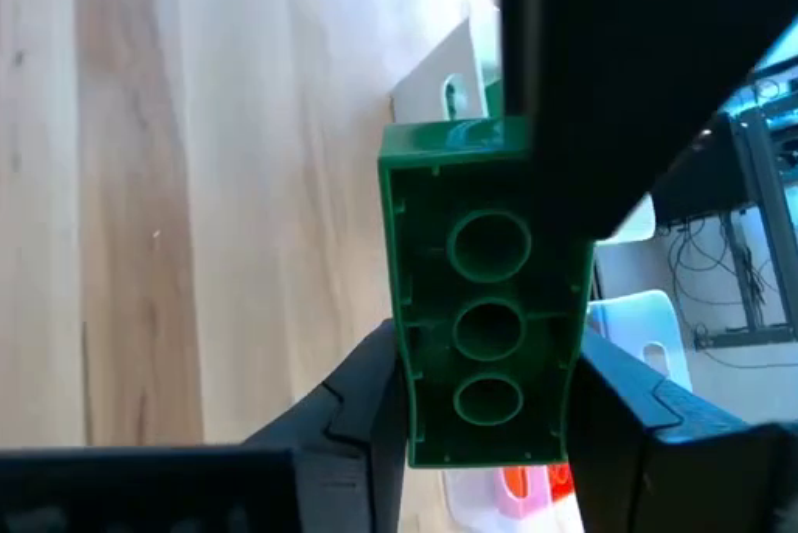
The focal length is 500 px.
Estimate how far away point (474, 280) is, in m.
0.074
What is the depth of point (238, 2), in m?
0.277
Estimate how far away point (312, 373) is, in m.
0.261
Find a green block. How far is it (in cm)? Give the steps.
Pixel: (485, 286)
Opposite edges: (393, 302), (591, 281)
Apparent size = √((591 − 393)² + (302 − 281)²) = 199 px
Physical size ≈ 3.0 cm
Distance from the camera = focal length × physical size ÷ apparent size = 500 × 3.0 ÷ 199 = 7.5 cm
